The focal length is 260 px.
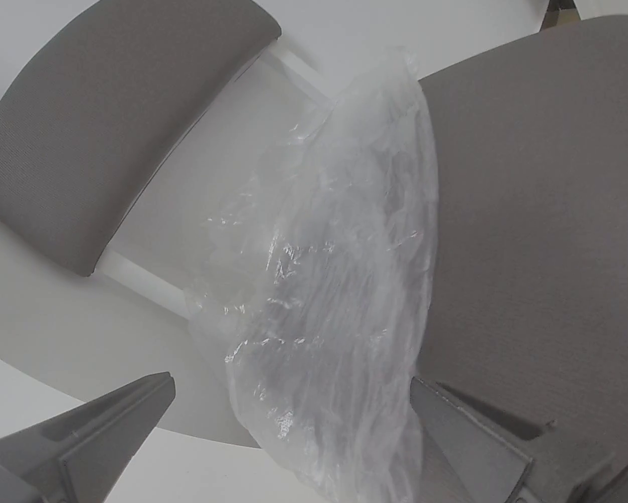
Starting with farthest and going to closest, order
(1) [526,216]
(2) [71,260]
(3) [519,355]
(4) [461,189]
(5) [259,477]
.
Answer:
1. (5) [259,477]
2. (2) [71,260]
3. (4) [461,189]
4. (1) [526,216]
5. (3) [519,355]

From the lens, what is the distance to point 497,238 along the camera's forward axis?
4.79 inches

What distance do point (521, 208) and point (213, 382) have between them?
265mm

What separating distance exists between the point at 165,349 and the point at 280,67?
1.242 ft

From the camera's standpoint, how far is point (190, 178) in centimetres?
32.9

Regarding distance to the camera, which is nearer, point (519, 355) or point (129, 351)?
point (519, 355)

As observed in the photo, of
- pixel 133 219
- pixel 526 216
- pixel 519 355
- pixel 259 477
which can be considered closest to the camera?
pixel 519 355

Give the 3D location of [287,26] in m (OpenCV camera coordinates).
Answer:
(-0.034, -0.350, 0.326)

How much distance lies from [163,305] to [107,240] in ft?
0.286

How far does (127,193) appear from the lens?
20.8cm

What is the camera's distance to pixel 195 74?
0.221 meters

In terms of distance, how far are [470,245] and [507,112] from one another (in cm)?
11.1

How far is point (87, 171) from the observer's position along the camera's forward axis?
0.178 m

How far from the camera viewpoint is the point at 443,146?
186 millimetres

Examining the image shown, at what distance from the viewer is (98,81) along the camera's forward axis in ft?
0.563

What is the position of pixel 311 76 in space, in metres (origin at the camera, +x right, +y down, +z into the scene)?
(0.001, -0.245, 0.324)

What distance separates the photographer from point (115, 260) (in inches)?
8.55

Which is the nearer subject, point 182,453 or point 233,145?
point 182,453

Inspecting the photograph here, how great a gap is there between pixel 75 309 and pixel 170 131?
0.188 meters

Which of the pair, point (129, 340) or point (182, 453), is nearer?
point (182, 453)

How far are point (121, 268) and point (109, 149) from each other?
0.118 m

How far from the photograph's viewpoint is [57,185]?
0.533 ft

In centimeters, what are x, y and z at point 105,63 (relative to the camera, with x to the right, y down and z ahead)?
(-20.1, -18.9, 17.2)
